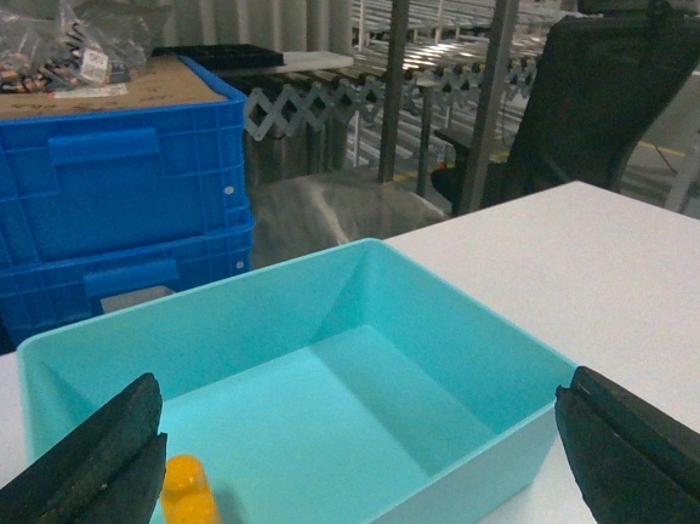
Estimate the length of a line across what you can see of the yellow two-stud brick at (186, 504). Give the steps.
True size ~ 3.1 cm
Opposite edges: (162, 510), (213, 498)
Apparent size = sqrt((213 - 162)**2 + (510 - 498)**2) = 52 px
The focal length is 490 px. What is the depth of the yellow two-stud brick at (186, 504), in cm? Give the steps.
Distance = focal length * true size / apparent size = 490 * 3.1 / 52 = 29.2 cm
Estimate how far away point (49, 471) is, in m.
0.07
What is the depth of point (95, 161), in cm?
51.5
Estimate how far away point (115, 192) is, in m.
0.54
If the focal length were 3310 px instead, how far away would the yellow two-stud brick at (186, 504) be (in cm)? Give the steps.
Distance = focal length * true size / apparent size = 3310 * 3.1 / 52 = 197.3 cm
